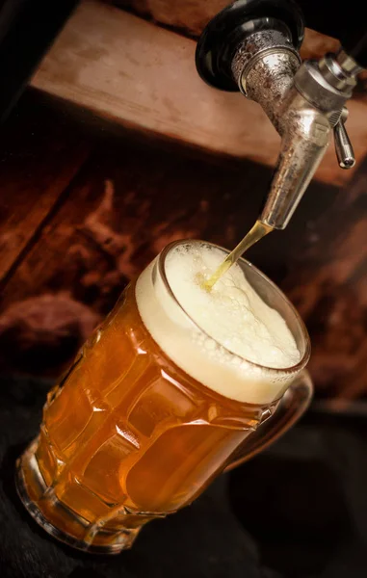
How long would the white foam head be if I held it up to a ruler? (Unit: cm) Roughly is fine. 9
So how long's the tap spout? (Unit: cm) Roughly is fine. 6
Guess the length of the glass beer mug at (x=152, y=414). (Unit: cm) Roughly is fine. 16
will need to grip the glass beer mug at (x=152, y=414), how wide is it
(Unit: cm) Roughly is fine. 9
Judging true size rather than image size, which is larger, the base of mug at (x=64, y=513) or the metal tap lever at (x=343, y=144)? base of mug
Could you check which is nearer to the camera, the base of mug at (x=64, y=513) or the metal tap lever at (x=343, y=144)? metal tap lever
How far apart are the glass beer mug at (x=152, y=414) and the base of mug at (x=64, y=513) in real space, point to point? (Unit: cm) Roughly is fine. 9
Quick one: depth of the glass beer mug at (x=152, y=414)? (Unit: cm) Roughly is fine. 45
